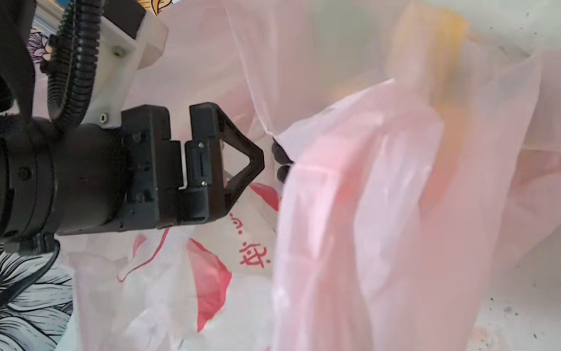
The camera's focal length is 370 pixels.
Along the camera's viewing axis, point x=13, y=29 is 6.1in out.
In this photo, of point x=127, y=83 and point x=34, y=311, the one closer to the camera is point x=127, y=83.
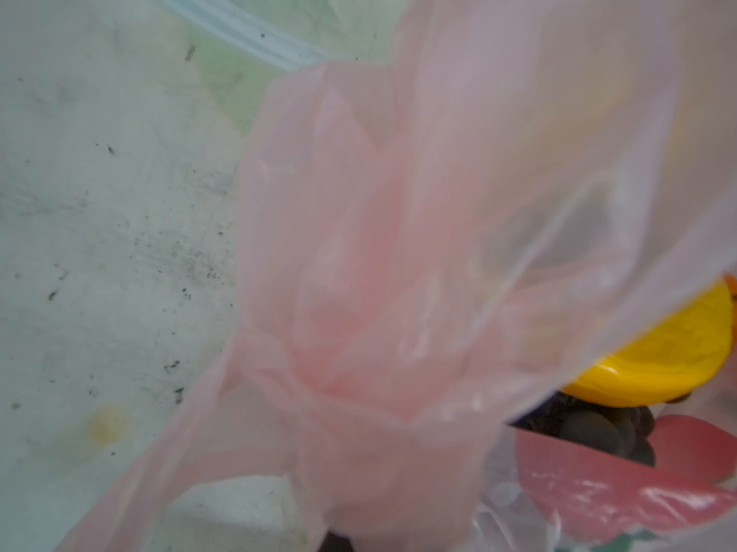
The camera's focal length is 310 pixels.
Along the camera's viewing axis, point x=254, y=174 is 5.7in out.
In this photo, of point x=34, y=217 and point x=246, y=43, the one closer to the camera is point x=34, y=217.
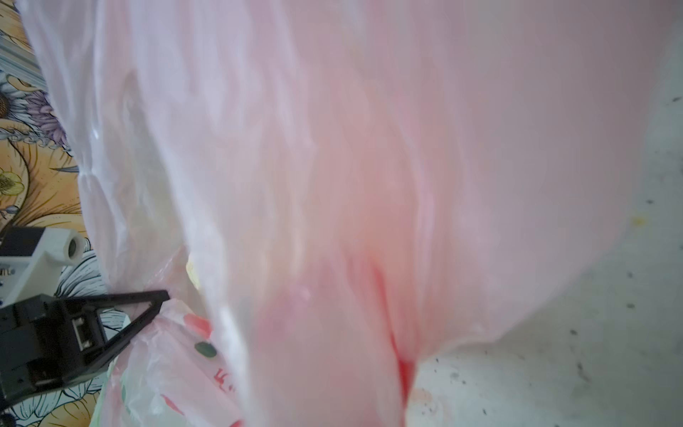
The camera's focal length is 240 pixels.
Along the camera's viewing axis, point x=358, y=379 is 5.2in out.
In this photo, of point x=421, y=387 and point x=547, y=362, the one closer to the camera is point x=547, y=362.
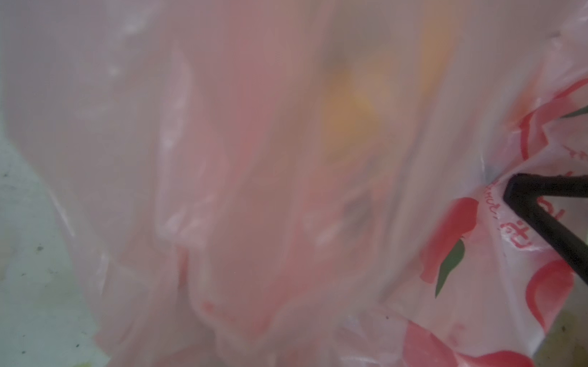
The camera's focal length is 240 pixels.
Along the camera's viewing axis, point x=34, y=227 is 5.0in out.
